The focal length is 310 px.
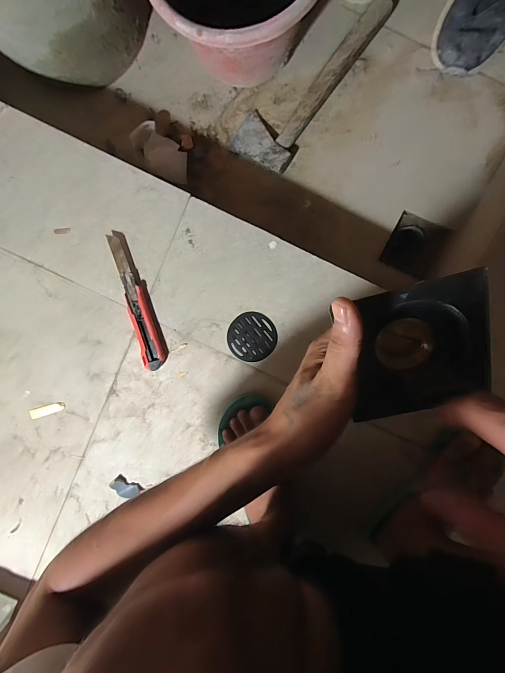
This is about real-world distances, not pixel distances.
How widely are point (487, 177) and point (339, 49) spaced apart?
0.331 m

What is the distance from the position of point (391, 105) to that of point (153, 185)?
435 mm

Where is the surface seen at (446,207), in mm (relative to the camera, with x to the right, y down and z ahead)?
(351, -233, 553)

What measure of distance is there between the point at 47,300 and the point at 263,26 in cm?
49.2

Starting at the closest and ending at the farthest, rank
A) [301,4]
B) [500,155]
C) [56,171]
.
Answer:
[301,4] < [56,171] < [500,155]

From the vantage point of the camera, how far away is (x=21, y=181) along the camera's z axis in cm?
46.7

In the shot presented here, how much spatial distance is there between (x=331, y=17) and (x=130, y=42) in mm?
343

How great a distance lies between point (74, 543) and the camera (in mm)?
265

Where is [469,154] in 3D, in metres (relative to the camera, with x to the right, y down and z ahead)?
(0.378, -0.318, 0.533)

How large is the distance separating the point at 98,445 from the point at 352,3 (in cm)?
86.2

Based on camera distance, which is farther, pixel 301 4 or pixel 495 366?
pixel 495 366

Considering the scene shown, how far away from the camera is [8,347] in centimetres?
51.2

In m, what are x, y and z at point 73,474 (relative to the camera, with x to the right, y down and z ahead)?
(-0.315, 0.243, 0.537)

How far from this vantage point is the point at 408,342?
0.235 meters

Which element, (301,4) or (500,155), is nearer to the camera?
(301,4)

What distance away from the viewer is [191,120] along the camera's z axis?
559mm

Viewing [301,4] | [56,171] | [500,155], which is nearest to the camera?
[301,4]

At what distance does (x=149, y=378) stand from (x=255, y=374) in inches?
6.90

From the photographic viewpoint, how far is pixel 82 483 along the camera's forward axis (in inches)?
21.24

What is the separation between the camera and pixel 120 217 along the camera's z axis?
0.470 meters

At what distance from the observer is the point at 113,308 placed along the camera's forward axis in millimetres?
486

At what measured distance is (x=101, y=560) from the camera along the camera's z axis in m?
0.243
